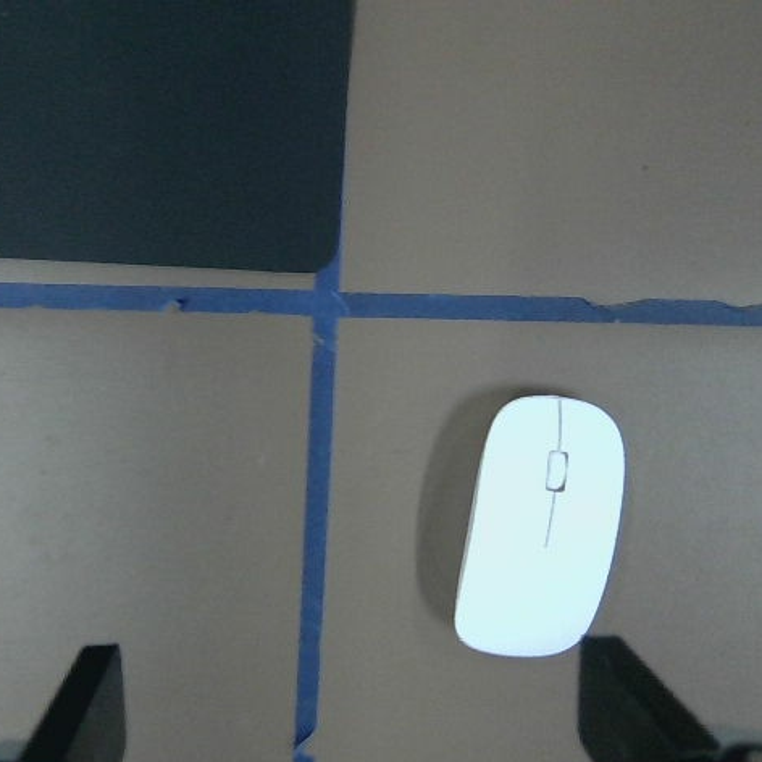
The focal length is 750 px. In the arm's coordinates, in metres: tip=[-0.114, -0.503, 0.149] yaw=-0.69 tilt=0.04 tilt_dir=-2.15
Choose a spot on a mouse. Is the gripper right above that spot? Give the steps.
Mouse: pixel (540, 548)
Spot straight below the gripper: (320, 475)
Offset right in the image: about 0.085 m
Offset up in the image: about -0.026 m
Image right, in the arm's axes = (cos(yaw), sin(yaw)) = (cos(-0.69), sin(-0.69)) = (0.771, -0.637)
Image up, in the arm's axes = (-sin(yaw), cos(yaw)) = (0.637, 0.771)
Move = offset right * image right + offset up * image up = 0.085 * (0.771, -0.637) + (-0.026) * (0.637, 0.771) = (0.049, -0.074) m
Target = tip + move = (-0.114, -0.503) + (0.049, -0.074) = (-0.065, -0.577) m
Length of the move = sqrt(0.049^2 + (-0.074)^2) = 0.089 m
Lined up (within 0.02 m)? 0.089 >= 0.02, so no
